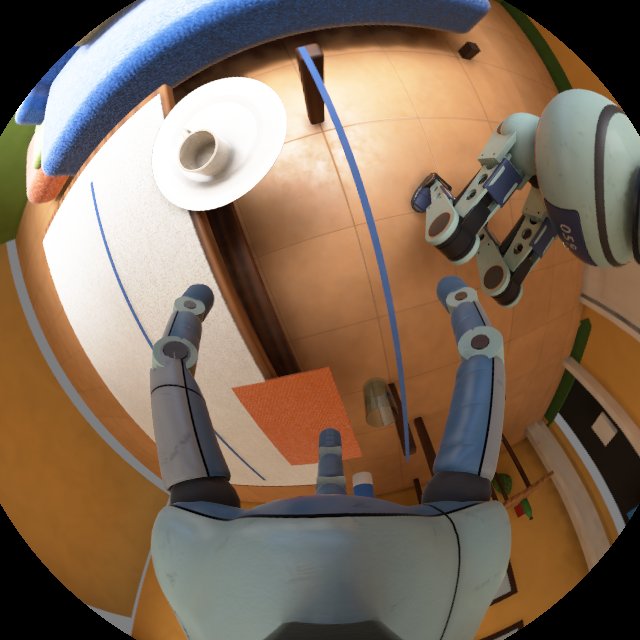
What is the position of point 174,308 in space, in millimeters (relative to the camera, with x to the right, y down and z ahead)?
(-67, -5, 87)

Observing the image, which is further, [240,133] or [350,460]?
[350,460]

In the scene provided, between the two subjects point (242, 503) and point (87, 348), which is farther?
point (242, 503)

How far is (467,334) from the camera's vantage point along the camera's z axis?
70 millimetres

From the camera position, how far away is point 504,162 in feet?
0.808

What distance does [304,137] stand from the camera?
0.570 metres

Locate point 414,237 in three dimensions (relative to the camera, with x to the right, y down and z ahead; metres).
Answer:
(0.339, -0.296, 0.712)

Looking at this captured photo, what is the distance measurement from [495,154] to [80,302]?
110.9 cm

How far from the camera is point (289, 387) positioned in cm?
46.4

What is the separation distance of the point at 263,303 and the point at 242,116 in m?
0.442

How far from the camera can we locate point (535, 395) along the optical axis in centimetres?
110.6

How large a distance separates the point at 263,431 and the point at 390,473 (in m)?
1.479

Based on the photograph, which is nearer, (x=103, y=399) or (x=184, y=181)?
(x=184, y=181)

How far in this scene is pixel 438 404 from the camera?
3.512ft

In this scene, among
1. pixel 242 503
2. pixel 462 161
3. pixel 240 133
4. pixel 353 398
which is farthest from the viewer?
pixel 242 503

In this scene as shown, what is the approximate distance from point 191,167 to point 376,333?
0.818 meters

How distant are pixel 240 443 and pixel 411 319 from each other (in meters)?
0.772

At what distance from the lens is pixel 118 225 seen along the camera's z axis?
1.007 feet

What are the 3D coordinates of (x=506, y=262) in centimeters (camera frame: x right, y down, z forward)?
(46.9, -14.5, 40.8)

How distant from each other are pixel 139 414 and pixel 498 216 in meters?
1.601

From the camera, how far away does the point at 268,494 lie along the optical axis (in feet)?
5.560

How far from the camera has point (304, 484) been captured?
2.284 ft

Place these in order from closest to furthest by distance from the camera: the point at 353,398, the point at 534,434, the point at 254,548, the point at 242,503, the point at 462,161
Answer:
1. the point at 254,548
2. the point at 462,161
3. the point at 353,398
4. the point at 534,434
5. the point at 242,503
